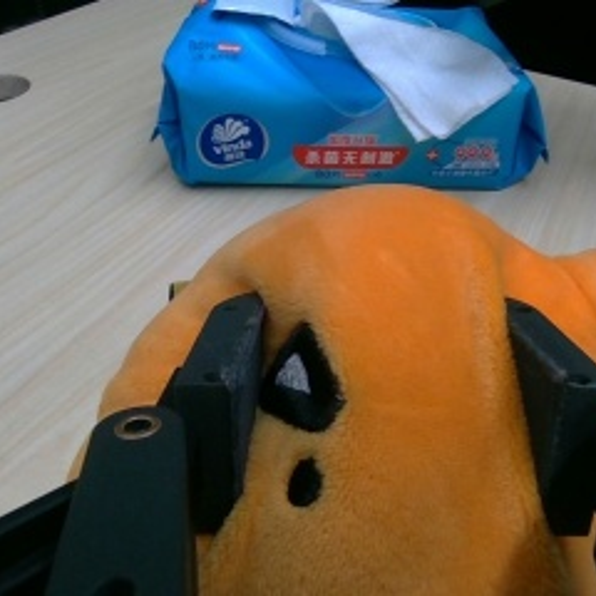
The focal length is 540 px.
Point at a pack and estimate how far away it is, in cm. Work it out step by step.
Pixel: (343, 112)
Edges: (163, 90), (538, 97)
Apparent span = √((538 − 163)² + (97 − 90)²) = 375 px
Physical span ≈ 19.2 cm
Depth = focal length × physical span / apparent span = 540 × 19.2 / 375 = 27.6 cm
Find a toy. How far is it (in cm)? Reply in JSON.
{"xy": [393, 373], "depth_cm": 8.5}
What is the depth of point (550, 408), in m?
0.07
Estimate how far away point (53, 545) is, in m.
0.07
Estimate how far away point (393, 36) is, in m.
0.27
